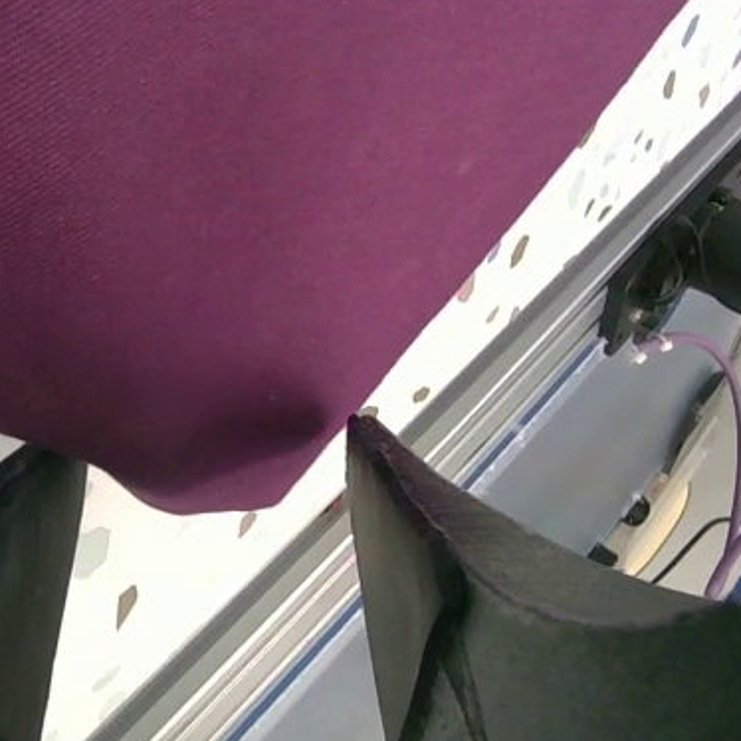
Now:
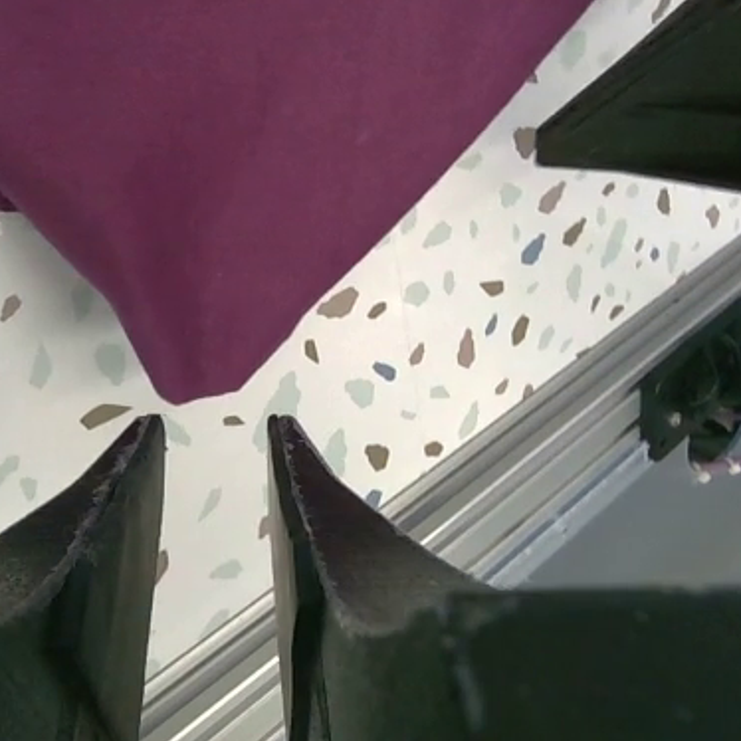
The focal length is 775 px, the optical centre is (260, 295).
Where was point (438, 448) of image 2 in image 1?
[425, 393]
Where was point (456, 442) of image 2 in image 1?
[443, 382]
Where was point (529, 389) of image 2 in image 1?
[516, 311]
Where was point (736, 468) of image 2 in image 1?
[667, 345]
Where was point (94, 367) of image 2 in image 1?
hidden
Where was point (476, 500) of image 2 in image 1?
[452, 433]
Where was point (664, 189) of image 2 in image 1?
[673, 71]
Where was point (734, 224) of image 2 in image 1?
[718, 101]
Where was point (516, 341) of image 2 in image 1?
[513, 264]
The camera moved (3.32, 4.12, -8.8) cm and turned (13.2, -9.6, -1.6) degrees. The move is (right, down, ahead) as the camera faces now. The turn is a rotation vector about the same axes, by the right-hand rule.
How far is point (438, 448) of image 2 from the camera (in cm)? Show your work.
In image 1: (425, 393)
Lens distortion: small
With the camera's turn undone = (425, 393) rotated by (-13.2, 9.6, 1.6) degrees = (577, 602)
Parallax in y = 602 - 448 = 154 px
Pixels from centre = 602 - 295 = 307 px
Depth = (focal length · move down - pixels from centre · move ahead) / parallax = (775 · 4.12 - 307 · (-8.8)) / 154 = (3193 - (-2701.6)) / 154 = 5894.6 / 154 = 38.3 cm
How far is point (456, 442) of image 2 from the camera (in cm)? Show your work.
In image 1: (443, 382)
Lens distortion: small
With the camera's turn undone = (443, 382) rotated by (-13.2, 9.6, 1.6) degrees = (597, 590)
Parallax in y = 590 - 442 = 148 px
Pixels from centre = 590 - 295 = 295 px
Depth = (focal length · move down - pixels from centre · move ahead) / parallax = (775 · 4.12 - 295 · (-8.8)) / 148 = (3193 - (-2596)) / 148 = 5789 / 148 = 39.1 cm
